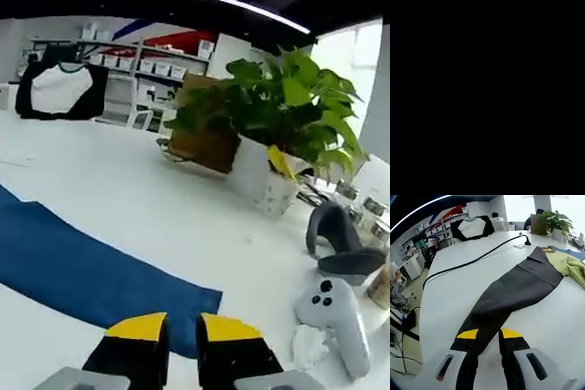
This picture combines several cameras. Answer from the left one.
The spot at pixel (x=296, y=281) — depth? 30.0 cm.
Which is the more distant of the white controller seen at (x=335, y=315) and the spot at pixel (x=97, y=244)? The spot at pixel (x=97, y=244).
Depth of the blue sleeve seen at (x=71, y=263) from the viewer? 21.8 cm.
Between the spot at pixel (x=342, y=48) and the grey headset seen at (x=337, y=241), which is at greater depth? The spot at pixel (x=342, y=48).
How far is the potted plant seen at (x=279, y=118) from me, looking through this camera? 43.2 cm.
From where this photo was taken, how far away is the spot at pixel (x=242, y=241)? 36.6 cm.
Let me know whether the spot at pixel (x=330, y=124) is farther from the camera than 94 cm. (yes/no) No.
